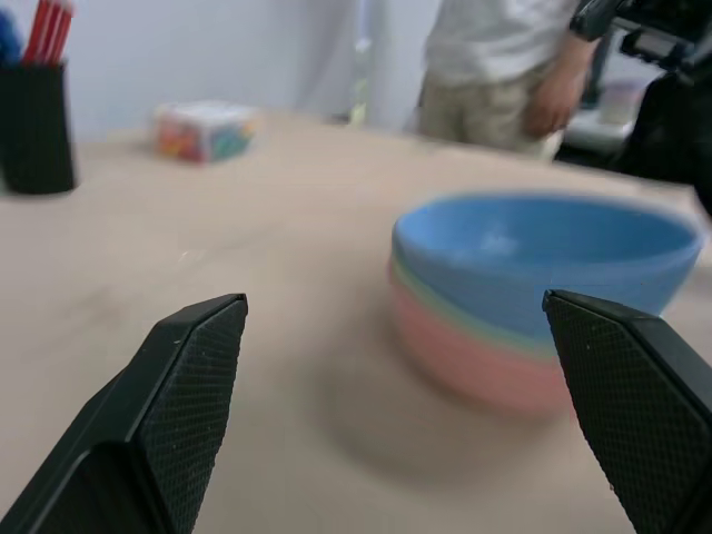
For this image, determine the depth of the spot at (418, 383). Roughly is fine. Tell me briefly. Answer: Depth: 9 inches.
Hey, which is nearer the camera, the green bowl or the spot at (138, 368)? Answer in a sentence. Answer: The spot at (138, 368) is nearer the lens.
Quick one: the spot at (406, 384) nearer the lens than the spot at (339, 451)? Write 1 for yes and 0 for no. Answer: 0
